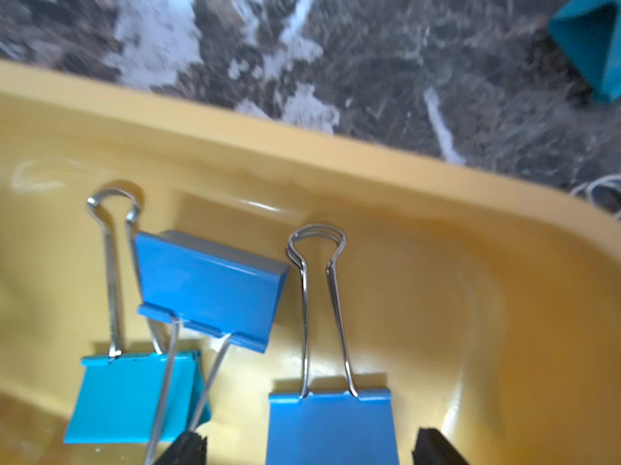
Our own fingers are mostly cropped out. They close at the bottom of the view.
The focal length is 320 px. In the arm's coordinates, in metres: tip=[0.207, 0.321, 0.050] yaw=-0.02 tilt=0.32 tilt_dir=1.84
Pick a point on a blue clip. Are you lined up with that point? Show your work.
Blue clip: pixel (331, 440)
Going straight down, the gripper lands at: (316, 377)
Offset right in the image: about 0.007 m
Offset up in the image: about -0.019 m
Image right, in the arm's axes = (cos(yaw), sin(yaw)) = (cos(-0.02), sin(-0.02)) = (1.000, -0.020)
Image up, in the arm's axes = (-sin(yaw), cos(yaw)) = (0.020, 1.000)
Move = offset right * image right + offset up * image up = 0.007 * (1.000, -0.020) + (-0.019) * (0.020, 1.000) = (0.007, -0.019) m
New position = tip + move = (0.207, 0.321) + (0.007, -0.019) = (0.214, 0.302) m
Length of the move = sqrt(0.007^2 + (-0.019)^2) = 0.02025 m
Lined up (within 0.02 m)? 0.02025 >= 0.02, so no
